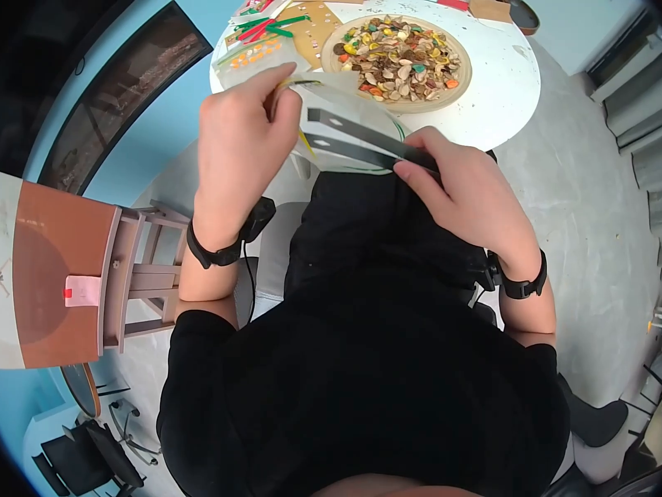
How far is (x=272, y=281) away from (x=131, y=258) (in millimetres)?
515

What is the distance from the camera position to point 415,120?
0.398 meters

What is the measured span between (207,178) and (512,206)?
0.261m

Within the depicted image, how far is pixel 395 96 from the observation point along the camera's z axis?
37.2cm

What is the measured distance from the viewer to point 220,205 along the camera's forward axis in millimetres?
190

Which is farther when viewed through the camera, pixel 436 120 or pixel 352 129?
pixel 436 120

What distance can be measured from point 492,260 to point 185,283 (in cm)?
39.2

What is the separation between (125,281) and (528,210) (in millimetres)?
1613

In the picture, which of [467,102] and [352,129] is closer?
[352,129]

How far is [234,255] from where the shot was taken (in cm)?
25.4

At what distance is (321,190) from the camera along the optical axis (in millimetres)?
496

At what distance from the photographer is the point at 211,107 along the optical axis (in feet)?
0.461

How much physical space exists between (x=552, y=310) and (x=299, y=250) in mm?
483

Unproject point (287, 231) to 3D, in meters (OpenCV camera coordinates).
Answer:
(-0.106, -0.042, 0.606)

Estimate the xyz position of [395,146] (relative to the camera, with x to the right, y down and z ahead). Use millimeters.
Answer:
(66, -106, 243)

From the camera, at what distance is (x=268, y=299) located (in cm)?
63.7

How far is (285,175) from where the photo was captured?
1070 millimetres

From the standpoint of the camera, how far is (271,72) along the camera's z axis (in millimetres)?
153

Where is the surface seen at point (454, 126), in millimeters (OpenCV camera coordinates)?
(224, -226, 389)

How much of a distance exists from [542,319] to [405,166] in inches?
11.14
